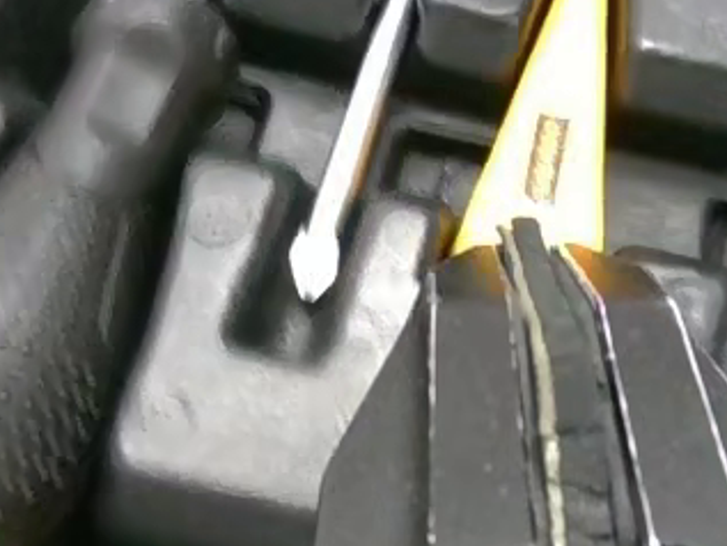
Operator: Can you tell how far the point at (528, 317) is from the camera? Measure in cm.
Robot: around 7.1 centimeters
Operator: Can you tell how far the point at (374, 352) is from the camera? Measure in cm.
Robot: around 9.6 centimeters
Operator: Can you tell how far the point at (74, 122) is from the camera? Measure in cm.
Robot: around 10.9 centimeters
